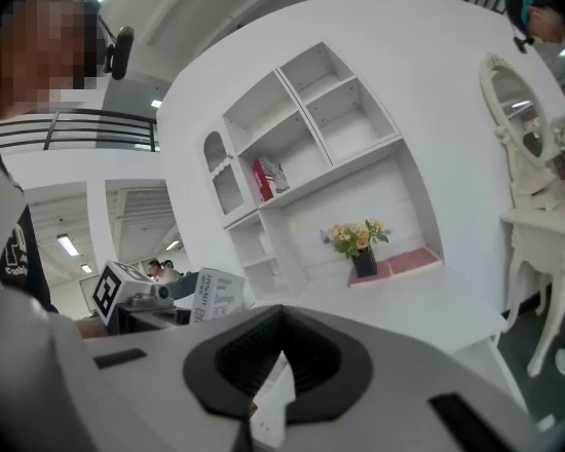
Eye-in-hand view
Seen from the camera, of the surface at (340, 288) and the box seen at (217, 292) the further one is the surface at (340, 288).
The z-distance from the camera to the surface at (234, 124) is 881 millimeters.
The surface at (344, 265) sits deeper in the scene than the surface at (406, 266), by 301 millimeters.
